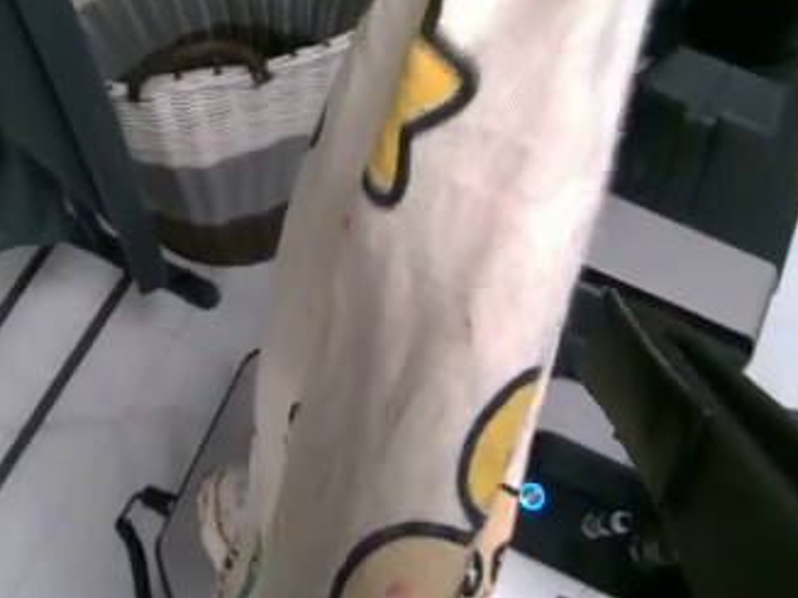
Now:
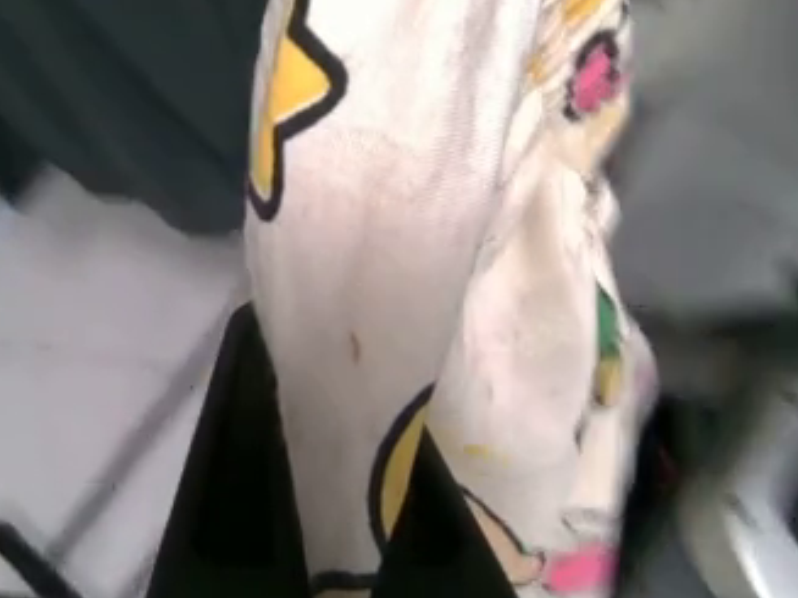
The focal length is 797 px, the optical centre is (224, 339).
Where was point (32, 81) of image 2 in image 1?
out of view
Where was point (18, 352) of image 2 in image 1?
out of view
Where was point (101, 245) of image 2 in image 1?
out of view
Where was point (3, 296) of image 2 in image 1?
out of view
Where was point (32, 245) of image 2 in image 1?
out of view
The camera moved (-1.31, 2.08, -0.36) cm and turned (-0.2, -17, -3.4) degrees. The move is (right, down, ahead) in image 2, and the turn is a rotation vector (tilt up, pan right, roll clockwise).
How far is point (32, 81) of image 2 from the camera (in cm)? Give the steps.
In image 1: out of view, so can't triangulate
Estimated depth ≈ 74.8 cm
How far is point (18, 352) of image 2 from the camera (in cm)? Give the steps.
In image 1: out of view, so can't triangulate
Estimated depth ≈ 140.5 cm
